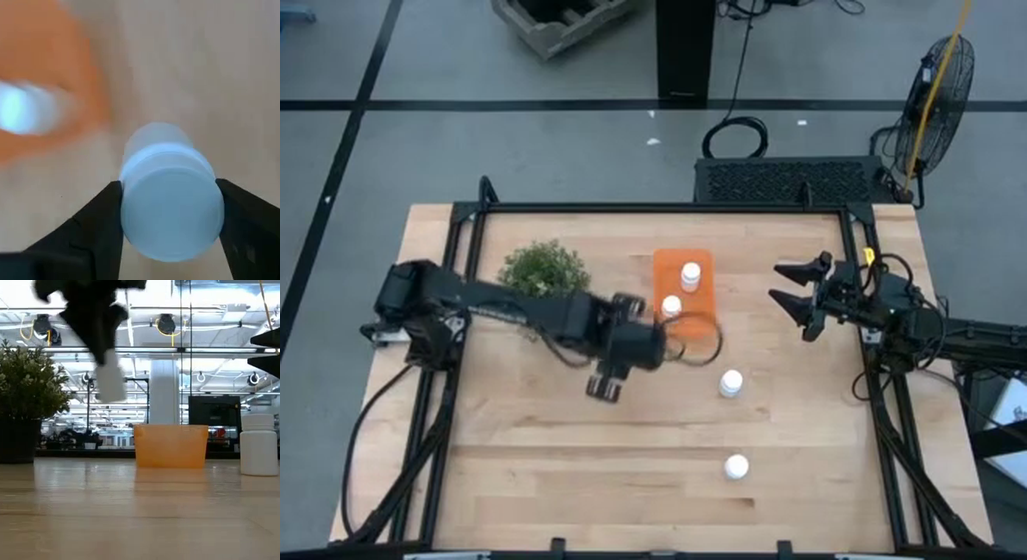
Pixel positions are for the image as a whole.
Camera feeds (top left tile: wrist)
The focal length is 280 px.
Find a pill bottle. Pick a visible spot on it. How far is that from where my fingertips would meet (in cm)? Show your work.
Where the fingertips would meet: pixel (166, 189), depth: about 11.0 cm
Pill bottle: pixel (170, 197), depth: about 9.2 cm
Ahead = object depth - fingertip depth = 9.2 - 11.0 = -1.8 cm
Right of the fingertips: about 0.0 cm
Down from the fingertips: about 0.0 cm
Straight-line distance = sqrt(ahead^2 + right^2 + down^2) = sqrt((-1.8)^2 + 0.0^2 + 0.0^2) = 1.8 cm
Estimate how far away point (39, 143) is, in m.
0.28
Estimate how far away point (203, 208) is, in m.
0.09
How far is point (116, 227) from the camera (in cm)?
8.3
